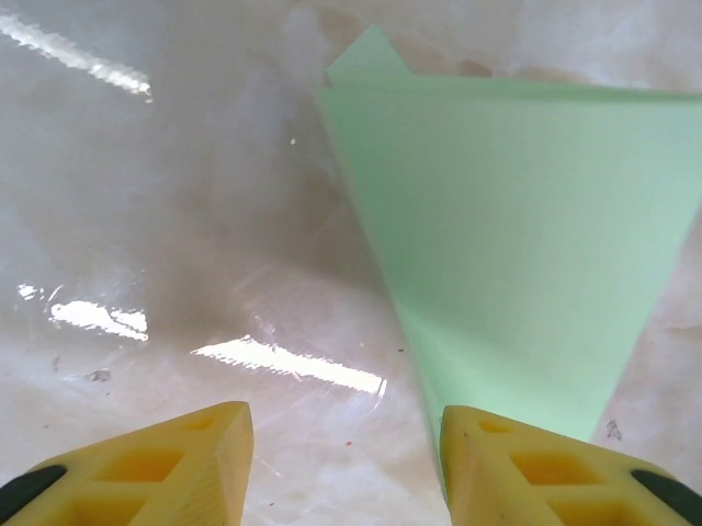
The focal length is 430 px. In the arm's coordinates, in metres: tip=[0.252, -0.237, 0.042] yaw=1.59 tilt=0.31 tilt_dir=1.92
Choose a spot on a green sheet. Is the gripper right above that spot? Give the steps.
Green sheet: pixel (528, 208)
Spot straight below the gripper: (315, 352)
Error right in the image ≈ 0.062 m
Error up in the image ≈ 0.038 m
Image right, in the arm's axes = (cos(yaw), sin(yaw)) = (cos(1.59), sin(1.59)) = (-0.019, 1.000)
Image up, in the arm's axes = (-sin(yaw), cos(yaw)) = (-1.000, -0.019)
Move = error right · image right + error up · image up = 0.062 · (-0.019, 1.000) + 0.038 · (-1.000, -0.019) = (-0.039, 0.061) m
Target = tip + move = (0.252, -0.237) + (-0.039, 0.061) = (0.213, -0.176) m
Length of the move = √((-0.039)² + 0.061²) = 0.072 m
Lined up (within 0.02 m)? 0.072 ≥ 0.02, so no
